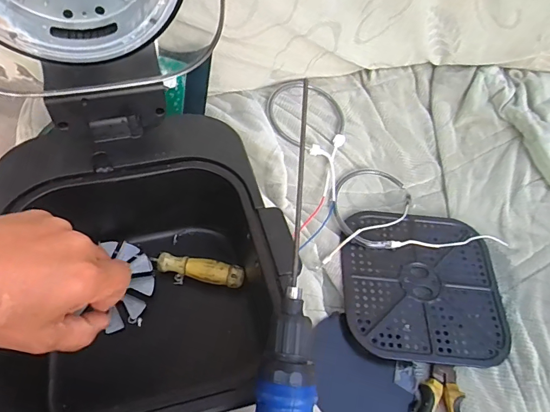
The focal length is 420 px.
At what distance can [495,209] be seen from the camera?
66.6 centimetres

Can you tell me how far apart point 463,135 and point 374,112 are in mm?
150

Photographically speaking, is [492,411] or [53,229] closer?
[53,229]

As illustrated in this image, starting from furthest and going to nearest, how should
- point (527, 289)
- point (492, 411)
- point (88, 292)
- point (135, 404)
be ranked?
point (527, 289)
point (492, 411)
point (135, 404)
point (88, 292)

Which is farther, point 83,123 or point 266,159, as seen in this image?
point 266,159

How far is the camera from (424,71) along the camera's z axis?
2.484 feet

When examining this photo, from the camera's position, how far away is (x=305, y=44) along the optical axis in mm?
624

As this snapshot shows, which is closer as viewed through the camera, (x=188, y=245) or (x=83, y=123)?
(x=83, y=123)

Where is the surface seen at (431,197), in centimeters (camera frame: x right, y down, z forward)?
(24.5, -1.3, 67.8)

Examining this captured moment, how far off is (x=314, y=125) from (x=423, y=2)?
0.23 m

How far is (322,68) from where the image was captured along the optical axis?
685mm

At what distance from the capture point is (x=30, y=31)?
13.86 inches

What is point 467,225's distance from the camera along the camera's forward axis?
0.66 metres

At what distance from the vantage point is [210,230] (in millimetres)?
543

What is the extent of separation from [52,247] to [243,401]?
0.590 ft

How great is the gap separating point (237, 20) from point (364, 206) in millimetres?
323

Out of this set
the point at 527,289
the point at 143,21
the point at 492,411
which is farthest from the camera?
the point at 527,289

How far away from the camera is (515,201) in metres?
0.66

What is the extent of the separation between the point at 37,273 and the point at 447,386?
0.47m

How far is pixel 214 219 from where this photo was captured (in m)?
0.54

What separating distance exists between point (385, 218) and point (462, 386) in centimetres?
23.7

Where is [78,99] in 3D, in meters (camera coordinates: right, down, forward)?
(-0.198, -0.107, 0.410)

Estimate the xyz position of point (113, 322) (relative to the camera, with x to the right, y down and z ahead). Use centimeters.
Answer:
(-17.9, 12.9, 45.5)
